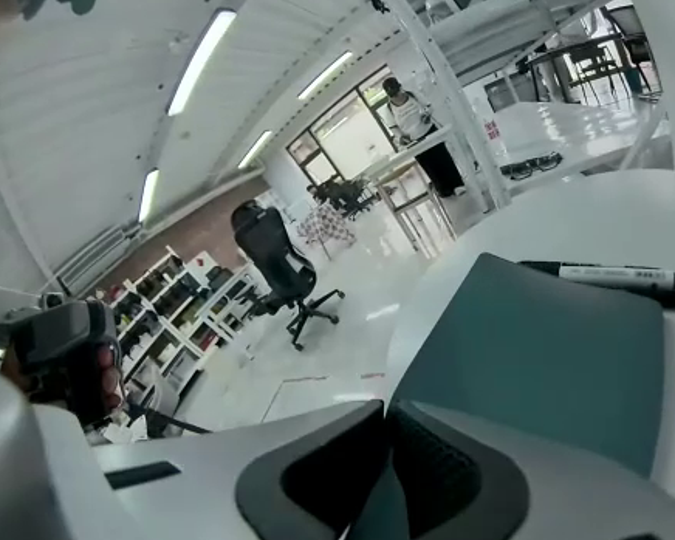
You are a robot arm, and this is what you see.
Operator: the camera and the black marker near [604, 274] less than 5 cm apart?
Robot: No.
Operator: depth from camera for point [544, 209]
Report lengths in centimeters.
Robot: 24.4 cm.
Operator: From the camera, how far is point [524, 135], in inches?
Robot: 27.1 in.
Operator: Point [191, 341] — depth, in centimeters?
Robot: 380.9 cm.
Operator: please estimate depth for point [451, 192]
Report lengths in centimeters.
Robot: 236.9 cm.
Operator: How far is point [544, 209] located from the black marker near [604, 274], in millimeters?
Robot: 178 mm.
